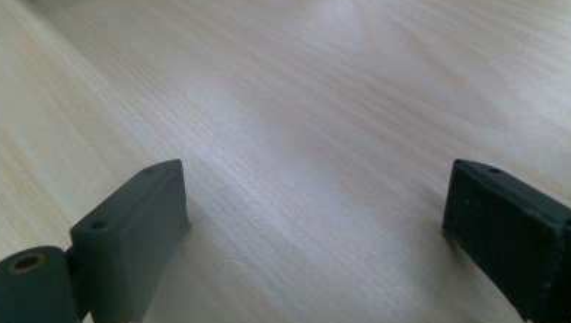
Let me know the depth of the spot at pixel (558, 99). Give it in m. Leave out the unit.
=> 0.144
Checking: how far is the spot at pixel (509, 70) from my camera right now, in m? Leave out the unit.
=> 0.152
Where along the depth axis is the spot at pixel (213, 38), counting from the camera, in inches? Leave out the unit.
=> 6.5
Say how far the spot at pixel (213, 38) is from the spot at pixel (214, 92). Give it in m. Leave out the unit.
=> 0.036
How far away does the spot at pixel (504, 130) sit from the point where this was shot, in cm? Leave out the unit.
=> 13.6
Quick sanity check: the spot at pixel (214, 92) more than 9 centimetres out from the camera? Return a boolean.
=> true
